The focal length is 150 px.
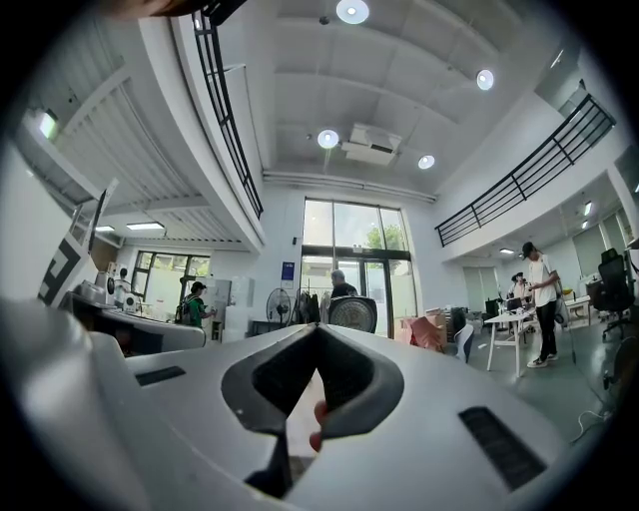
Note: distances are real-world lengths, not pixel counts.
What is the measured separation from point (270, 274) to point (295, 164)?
3723 mm

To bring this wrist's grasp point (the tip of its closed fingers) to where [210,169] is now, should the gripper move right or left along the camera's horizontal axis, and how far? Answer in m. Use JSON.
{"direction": "left", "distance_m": 1.226}

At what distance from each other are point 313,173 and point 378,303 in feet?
14.713

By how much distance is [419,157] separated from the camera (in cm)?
409.2

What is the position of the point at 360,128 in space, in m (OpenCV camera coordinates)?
(1.042, -3.154, 3.120)

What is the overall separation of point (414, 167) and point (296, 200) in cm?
440.7

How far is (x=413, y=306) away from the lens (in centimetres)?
398.9

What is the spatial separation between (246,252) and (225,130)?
2.727m

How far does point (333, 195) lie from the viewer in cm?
463.3

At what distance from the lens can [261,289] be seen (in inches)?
133.53

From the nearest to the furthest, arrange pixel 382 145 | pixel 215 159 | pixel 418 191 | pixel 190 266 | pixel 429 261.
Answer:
1. pixel 215 159
2. pixel 382 145
3. pixel 190 266
4. pixel 429 261
5. pixel 418 191

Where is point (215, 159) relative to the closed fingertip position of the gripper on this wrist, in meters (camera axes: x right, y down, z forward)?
(-1.221, -1.150, 1.287)

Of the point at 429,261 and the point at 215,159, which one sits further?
the point at 429,261

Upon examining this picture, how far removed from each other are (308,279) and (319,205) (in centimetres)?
240.4

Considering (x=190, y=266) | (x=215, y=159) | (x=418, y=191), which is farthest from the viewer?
(x=418, y=191)

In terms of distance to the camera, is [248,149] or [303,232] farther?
[303,232]

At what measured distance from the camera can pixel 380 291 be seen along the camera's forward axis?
4.066 metres

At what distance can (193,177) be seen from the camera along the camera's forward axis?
129.0cm

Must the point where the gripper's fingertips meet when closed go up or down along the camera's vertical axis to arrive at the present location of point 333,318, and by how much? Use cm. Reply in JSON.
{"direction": "down", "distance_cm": 29.4}

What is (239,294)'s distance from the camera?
9.842 feet

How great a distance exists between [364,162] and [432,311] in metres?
4.858

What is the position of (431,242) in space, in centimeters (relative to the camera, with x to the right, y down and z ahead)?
(384.0, -35.9, 448.2)

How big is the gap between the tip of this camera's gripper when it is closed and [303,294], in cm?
346.8

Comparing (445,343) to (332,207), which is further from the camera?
(332,207)

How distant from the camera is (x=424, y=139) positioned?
3500 mm

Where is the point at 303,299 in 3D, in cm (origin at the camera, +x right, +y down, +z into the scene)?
(-37.8, 107.0, 329.9)

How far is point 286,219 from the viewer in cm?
412.0
